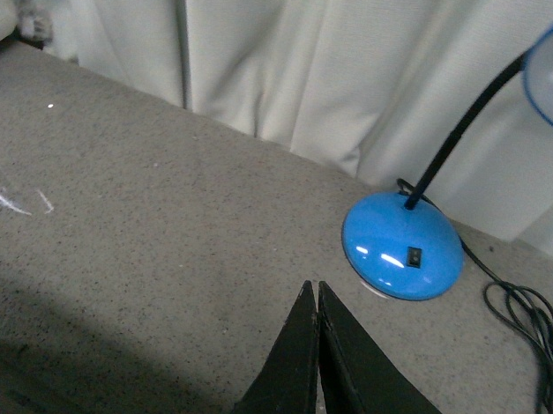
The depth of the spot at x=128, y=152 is 45.5 centimetres.
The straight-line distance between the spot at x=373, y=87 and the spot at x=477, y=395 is 31.1 centimetres.
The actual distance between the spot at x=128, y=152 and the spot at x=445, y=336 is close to 42.7 centimetres.
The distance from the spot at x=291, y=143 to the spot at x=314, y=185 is 7.1 centimetres.
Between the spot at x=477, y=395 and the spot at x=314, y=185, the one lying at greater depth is the spot at x=314, y=185.
